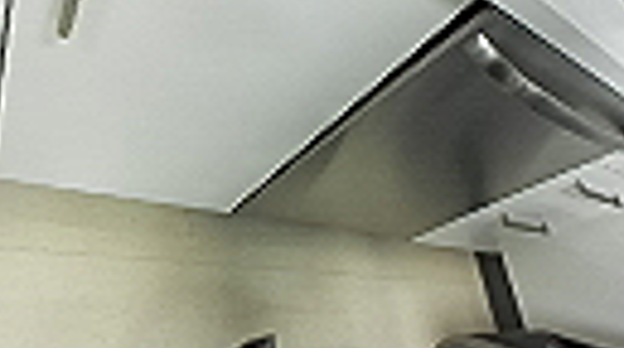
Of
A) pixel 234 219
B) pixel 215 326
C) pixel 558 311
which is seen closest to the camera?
pixel 215 326

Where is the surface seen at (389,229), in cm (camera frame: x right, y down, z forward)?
(24.1, 17.3, 136.1)

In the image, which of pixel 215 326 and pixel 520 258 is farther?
pixel 520 258

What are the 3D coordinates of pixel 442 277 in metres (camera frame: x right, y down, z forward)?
(0.475, 0.378, 1.583)

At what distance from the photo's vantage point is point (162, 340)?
95.0 centimetres

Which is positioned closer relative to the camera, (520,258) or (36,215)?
(36,215)

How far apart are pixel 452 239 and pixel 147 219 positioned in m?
1.007

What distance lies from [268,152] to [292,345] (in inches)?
20.76

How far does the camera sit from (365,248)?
1420mm

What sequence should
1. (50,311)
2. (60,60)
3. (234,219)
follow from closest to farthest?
(60,60)
(50,311)
(234,219)

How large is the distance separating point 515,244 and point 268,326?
3.501 ft

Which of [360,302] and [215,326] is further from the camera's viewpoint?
[360,302]

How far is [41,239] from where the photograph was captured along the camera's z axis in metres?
0.911

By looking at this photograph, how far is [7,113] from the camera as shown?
2.281 feet

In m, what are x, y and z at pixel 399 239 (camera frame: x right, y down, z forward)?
(0.308, 0.230, 1.541)

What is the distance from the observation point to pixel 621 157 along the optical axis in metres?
1.057

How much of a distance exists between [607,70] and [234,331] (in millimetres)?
918

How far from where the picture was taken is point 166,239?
1.053 m

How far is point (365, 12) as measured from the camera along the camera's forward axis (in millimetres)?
577

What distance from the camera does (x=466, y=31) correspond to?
589 millimetres

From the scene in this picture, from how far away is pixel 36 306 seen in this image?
863 mm

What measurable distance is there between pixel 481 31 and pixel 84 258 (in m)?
0.866

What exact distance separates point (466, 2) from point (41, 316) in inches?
36.13
